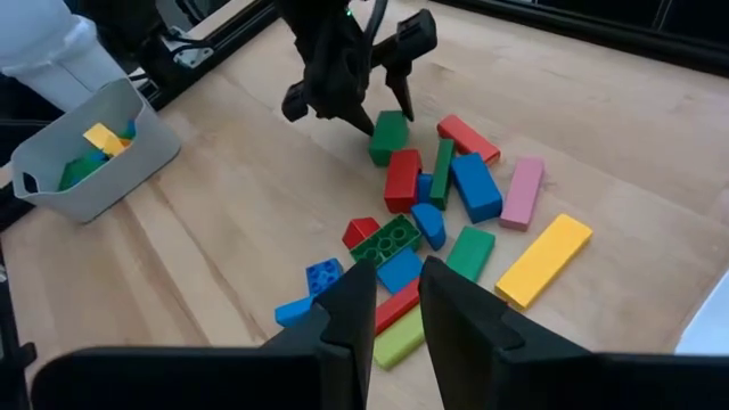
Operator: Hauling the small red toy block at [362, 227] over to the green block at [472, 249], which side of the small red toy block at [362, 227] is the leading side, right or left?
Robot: right
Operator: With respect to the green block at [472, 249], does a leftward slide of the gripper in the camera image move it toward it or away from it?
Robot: away from it
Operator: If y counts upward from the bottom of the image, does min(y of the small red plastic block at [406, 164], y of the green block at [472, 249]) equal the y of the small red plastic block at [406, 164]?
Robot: no
